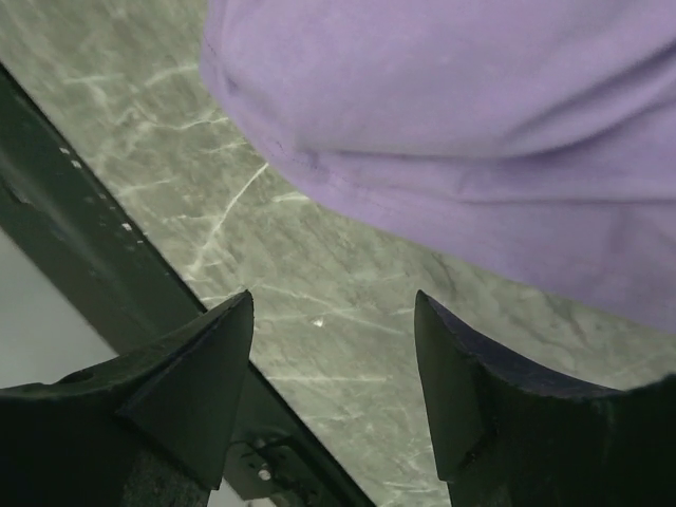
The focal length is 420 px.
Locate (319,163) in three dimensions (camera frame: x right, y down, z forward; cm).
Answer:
(-1.4, -4.6, 21.8)

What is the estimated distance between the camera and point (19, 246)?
33.4 centimetres

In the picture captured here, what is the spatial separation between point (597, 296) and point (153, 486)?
0.198 meters

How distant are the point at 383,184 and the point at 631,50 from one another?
112 mm

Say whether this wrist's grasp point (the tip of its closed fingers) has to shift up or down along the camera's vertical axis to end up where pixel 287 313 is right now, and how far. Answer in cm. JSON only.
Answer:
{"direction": "down", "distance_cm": 2.2}

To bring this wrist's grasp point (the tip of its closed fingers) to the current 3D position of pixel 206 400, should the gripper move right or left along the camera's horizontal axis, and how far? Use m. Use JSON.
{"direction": "left", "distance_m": 0.029}

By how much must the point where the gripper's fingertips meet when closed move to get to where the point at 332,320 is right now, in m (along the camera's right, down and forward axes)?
(-0.004, 0.025, 0.111)

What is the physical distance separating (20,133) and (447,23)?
287mm

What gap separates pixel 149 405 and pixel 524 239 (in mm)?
176

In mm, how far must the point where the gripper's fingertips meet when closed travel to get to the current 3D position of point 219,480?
64

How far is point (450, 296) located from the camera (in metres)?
0.224

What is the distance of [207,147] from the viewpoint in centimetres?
23.7

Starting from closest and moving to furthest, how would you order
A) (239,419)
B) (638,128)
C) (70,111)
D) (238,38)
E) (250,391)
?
1. (638,128)
2. (238,38)
3. (70,111)
4. (250,391)
5. (239,419)

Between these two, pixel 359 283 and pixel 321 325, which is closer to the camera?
pixel 359 283

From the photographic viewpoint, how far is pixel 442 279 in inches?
8.72

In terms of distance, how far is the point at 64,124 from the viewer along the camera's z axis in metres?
0.267

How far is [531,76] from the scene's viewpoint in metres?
0.167

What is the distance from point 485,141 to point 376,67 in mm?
59

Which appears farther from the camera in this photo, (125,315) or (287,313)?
(125,315)

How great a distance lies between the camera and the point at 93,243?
30.2cm

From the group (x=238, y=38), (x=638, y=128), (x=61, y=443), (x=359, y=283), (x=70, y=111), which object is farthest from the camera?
(x=70, y=111)

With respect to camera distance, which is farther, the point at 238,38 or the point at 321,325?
the point at 321,325

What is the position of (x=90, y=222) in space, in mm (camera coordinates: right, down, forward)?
(-184, -21, 295)

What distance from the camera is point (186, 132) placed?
0.781 ft

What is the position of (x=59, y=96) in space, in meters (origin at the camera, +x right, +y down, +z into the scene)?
(-0.182, -0.098, 0.260)

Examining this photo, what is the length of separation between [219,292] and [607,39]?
0.250 metres

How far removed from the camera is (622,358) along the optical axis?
206mm
